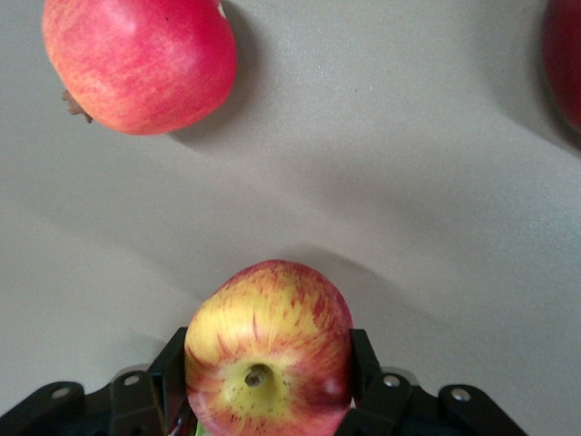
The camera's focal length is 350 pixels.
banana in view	No.
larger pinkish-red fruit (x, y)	[138, 61]
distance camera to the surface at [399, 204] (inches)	7.5
